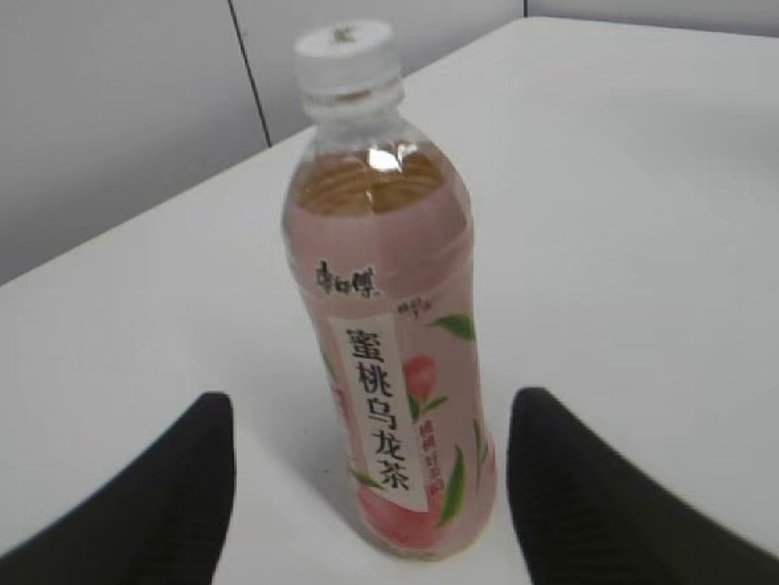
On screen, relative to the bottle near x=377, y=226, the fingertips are lower.
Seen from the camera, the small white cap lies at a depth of 179 millimeters.
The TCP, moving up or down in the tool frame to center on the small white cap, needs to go 57 millimeters up.
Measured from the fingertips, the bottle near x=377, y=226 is 76 millimeters away.
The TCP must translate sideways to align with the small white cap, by 4 millimeters to the left.
